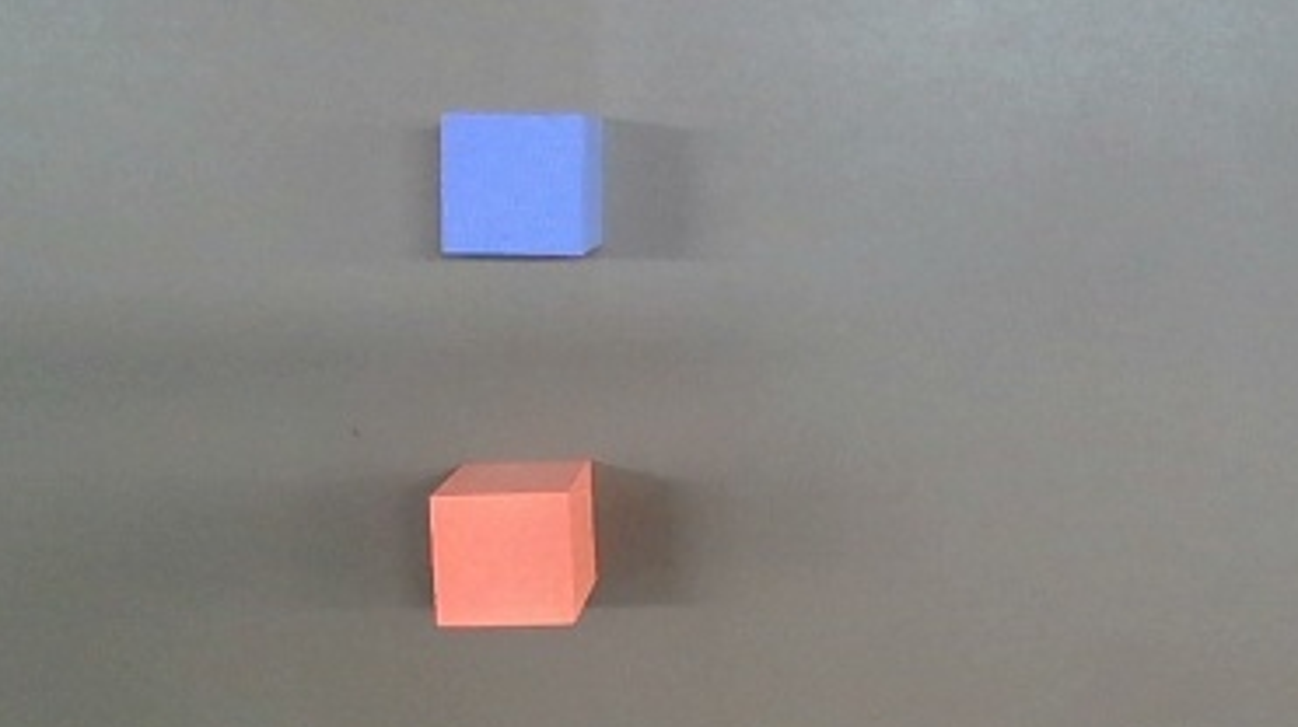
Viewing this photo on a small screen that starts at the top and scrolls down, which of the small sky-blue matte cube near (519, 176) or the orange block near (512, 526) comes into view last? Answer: the orange block
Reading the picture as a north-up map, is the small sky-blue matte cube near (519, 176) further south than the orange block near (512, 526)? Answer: no
